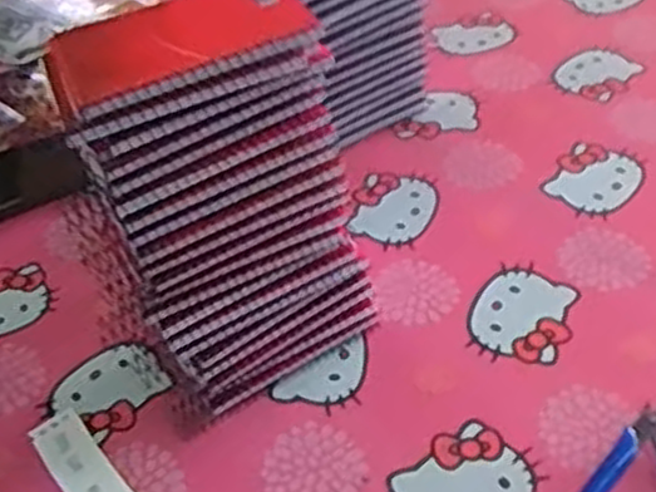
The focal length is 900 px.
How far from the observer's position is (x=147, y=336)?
0.554 m

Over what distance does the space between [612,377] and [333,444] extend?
0.616 ft

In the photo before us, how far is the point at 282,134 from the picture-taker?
0.524m

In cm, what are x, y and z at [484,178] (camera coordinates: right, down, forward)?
(13.0, -5.6, 74.2)

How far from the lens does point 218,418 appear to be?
607 millimetres

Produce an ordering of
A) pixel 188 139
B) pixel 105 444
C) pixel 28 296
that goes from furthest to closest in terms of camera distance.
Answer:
pixel 28 296
pixel 105 444
pixel 188 139

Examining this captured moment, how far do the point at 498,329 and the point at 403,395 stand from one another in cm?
8.5

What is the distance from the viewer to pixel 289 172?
53.4 centimetres

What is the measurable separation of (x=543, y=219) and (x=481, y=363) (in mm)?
150

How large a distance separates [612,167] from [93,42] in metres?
0.420

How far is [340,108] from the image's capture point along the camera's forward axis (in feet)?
2.537

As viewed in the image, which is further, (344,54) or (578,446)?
(344,54)

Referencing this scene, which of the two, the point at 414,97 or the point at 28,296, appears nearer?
the point at 28,296

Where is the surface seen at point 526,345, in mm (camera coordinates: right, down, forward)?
(136, 69, 609)

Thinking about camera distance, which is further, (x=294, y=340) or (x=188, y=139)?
(x=294, y=340)

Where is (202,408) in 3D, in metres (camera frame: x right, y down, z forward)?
(-0.081, 0.106, 0.599)

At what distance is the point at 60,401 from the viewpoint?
64.3 cm

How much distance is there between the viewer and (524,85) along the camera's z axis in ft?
2.742

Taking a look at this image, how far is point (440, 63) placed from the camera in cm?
86.0

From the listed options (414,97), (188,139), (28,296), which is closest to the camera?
(188,139)

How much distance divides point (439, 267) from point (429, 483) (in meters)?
0.183

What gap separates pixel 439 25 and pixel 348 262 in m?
0.412

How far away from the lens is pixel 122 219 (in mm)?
505
